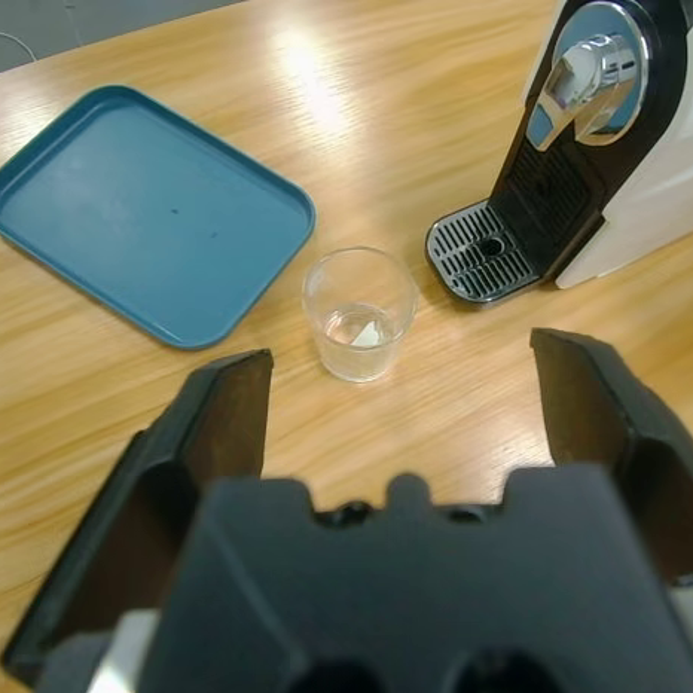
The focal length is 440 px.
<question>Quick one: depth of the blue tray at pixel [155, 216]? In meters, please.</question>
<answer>0.365m.</answer>
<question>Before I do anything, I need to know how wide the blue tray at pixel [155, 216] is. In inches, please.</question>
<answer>9.3in.</answer>
